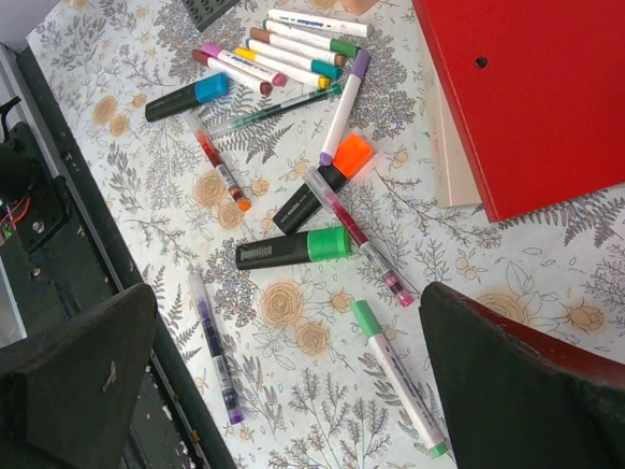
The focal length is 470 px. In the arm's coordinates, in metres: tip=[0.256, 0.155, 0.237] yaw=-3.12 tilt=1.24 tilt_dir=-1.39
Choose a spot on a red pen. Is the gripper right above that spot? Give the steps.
Red pen: pixel (192, 122)
Where the gripper would land: (417, 352)
Gap right in the picture ≈ -0.216 m
Gap up in the picture ≈ 0.250 m
Picture right, in the arm's axes = (cos(yaw), sin(yaw)) = (cos(-3.12), sin(-3.12)) = (-1.000, -0.022)
Picture up, in the arm's axes = (-sin(yaw), cos(yaw)) = (0.022, -1.000)
Move = gap right · picture right + gap up · picture up = -0.216 · (-1.000, -0.022) + 0.250 · (0.022, -1.000) = (0.222, -0.245) m
Target = tip + move = (0.256, 0.155) + (0.222, -0.245) = (0.478, -0.090) m
Distance to move = √(0.222² + (-0.245)²) = 0.331 m
Lined up (within 0.02 m)? 0.331 ≥ 0.02, so no
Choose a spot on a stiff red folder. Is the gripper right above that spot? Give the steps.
Stiff red folder: pixel (575, 53)
Where the gripper would land: (417, 352)
Gap right in the picture ≈ 0.132 m
Gap up in the picture ≈ 0.187 m
Picture right, in the arm's axes = (cos(yaw), sin(yaw)) = (cos(-3.12), sin(-3.12)) = (-1.000, -0.022)
Picture up, in the arm's axes = (-sin(yaw), cos(yaw)) = (0.022, -1.000)
Move = gap right · picture right + gap up · picture up = 0.132 · (-1.000, -0.022) + 0.187 · (0.022, -1.000) = (-0.128, -0.190) m
Target = tip + move = (0.256, 0.155) + (-0.128, -0.190) = (0.128, -0.035) m
Distance to move = √((-0.128)² + (-0.190)²) = 0.229 m
Lined up (within 0.02 m)? 0.229 ≥ 0.02, so no
